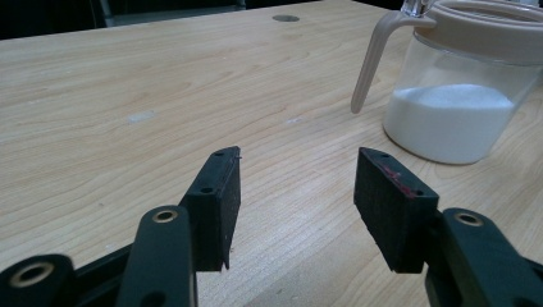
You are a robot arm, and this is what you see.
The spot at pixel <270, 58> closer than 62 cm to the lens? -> Yes.
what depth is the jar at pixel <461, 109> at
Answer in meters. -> 0.173 m from the camera.
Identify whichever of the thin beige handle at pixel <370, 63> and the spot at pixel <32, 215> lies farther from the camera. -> The thin beige handle at pixel <370, 63> is the farther one.
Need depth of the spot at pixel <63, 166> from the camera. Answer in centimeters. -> 18.0 cm, roughly.
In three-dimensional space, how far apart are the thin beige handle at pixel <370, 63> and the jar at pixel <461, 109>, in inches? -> Estimated: 2.5 in.
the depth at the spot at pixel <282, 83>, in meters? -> Its depth is about 0.287 m.
